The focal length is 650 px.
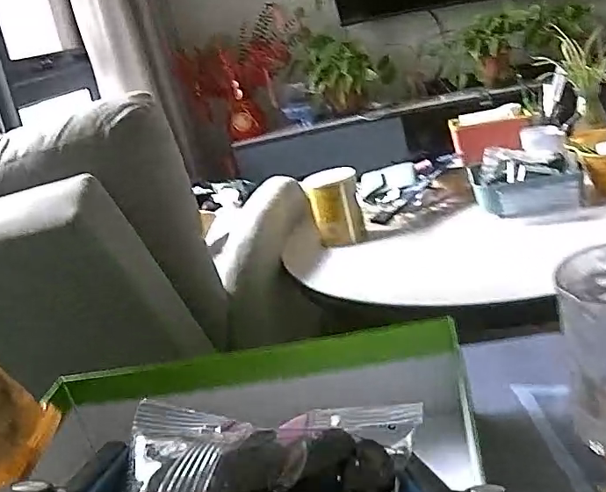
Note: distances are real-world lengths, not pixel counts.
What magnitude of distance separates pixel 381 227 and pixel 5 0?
177.3cm

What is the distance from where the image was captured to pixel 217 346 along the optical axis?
917 millimetres

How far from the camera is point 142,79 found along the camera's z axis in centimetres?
244.5

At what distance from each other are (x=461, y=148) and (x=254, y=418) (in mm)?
1028

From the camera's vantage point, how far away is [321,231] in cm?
111.4

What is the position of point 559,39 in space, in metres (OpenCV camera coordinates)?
(0.994, -0.808, 2.316)

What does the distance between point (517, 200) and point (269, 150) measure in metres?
1.71

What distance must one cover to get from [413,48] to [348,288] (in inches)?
75.46

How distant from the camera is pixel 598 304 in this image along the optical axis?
304mm

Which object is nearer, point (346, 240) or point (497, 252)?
point (497, 252)

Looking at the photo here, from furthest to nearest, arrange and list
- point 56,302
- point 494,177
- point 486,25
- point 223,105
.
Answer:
point 223,105 > point 486,25 > point 494,177 > point 56,302

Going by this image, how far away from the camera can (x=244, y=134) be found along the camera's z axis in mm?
2681

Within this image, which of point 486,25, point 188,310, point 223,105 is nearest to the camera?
point 188,310

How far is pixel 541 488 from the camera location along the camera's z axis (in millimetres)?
326

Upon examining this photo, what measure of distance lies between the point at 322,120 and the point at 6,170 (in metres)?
1.99

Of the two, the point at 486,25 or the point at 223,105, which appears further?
the point at 223,105

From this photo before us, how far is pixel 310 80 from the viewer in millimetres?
2515

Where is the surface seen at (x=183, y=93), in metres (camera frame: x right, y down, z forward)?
(-0.496, -0.646, 2.675)

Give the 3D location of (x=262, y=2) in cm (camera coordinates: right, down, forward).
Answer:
(-15.8, -102.1, 260.3)

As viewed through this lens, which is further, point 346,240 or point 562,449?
point 346,240

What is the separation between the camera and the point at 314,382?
0.42 metres

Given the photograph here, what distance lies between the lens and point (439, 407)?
16.20 inches

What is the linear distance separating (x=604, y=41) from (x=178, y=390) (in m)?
2.56
